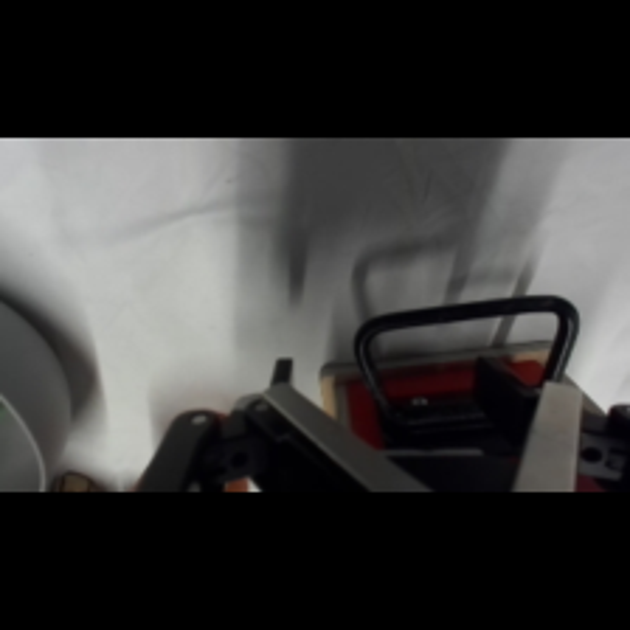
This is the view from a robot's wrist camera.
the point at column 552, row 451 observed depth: 0.08 meters
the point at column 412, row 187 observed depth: 0.17 meters
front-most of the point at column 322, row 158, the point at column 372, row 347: The point at column 322, row 158
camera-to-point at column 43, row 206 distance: 0.18 meters
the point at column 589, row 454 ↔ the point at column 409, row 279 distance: 0.12 meters
